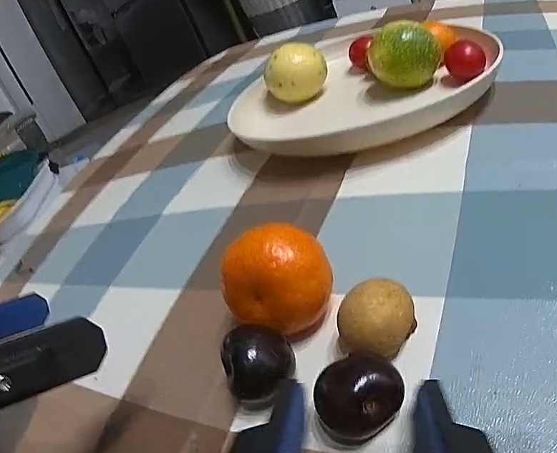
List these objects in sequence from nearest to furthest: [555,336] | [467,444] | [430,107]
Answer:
[467,444], [555,336], [430,107]

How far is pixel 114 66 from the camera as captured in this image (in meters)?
3.344

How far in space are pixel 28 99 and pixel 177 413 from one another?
4.335m

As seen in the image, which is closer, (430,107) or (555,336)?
(555,336)

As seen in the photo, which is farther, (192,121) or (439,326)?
(192,121)

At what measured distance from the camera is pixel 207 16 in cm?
259.3

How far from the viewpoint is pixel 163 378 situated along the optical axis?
7.45 inches

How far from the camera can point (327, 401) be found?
0.123 m

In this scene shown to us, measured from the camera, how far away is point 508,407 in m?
0.115

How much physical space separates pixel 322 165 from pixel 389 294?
14.6 cm

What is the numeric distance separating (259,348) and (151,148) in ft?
1.181

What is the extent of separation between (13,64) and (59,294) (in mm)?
4156

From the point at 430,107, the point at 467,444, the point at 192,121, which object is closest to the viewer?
the point at 467,444

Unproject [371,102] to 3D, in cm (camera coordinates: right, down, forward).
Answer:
(6.6, -9.4, 31.6)

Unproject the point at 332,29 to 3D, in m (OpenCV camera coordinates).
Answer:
(0.066, -0.281, 0.579)

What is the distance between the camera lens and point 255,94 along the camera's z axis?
0.371m

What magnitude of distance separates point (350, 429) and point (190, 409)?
0.256 feet

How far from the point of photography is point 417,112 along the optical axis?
0.759 ft

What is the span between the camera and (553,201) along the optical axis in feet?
0.572

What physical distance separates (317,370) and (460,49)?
246 millimetres

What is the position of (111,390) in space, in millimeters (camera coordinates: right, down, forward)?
(-87, 78, 198)

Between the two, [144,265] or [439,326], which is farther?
[144,265]

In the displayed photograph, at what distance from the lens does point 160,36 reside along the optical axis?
2.689 metres
